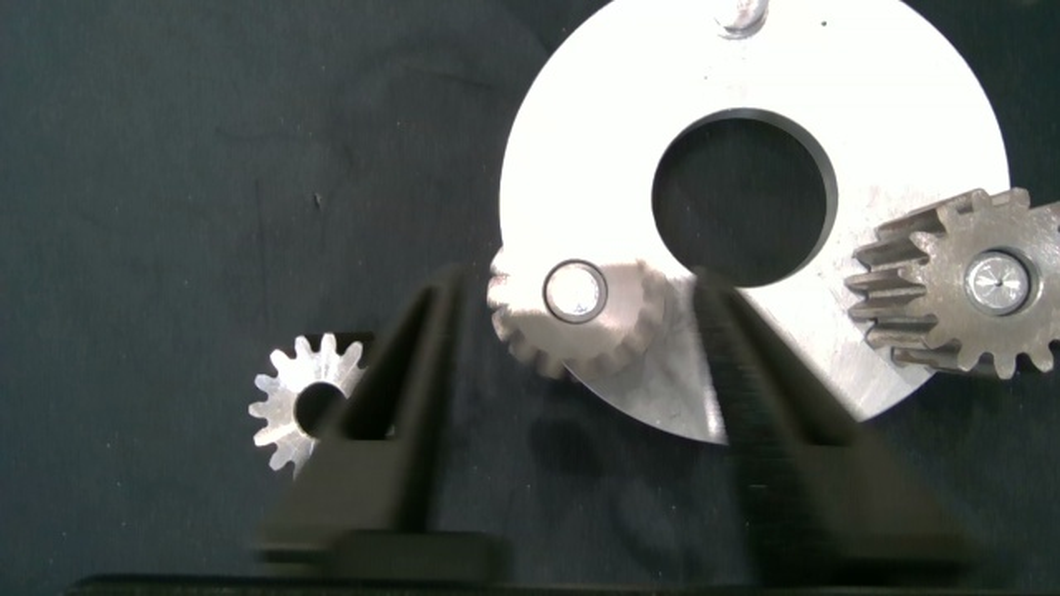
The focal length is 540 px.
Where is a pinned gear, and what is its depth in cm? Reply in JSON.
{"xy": [570, 315], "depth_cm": 12.2}
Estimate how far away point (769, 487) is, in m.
0.086
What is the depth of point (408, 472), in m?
0.074
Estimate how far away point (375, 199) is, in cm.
17.2
